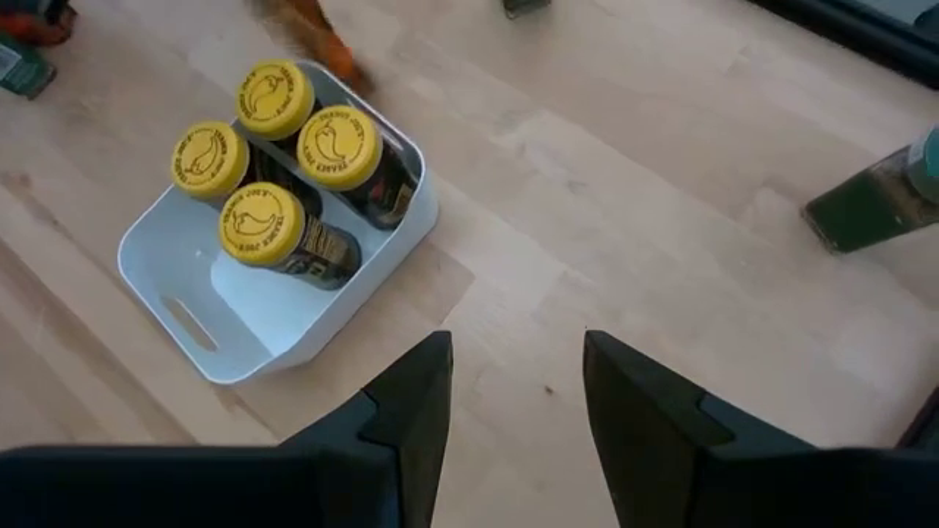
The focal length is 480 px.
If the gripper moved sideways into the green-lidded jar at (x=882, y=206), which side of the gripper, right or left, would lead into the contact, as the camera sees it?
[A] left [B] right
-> B
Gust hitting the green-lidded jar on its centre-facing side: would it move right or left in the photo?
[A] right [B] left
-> A
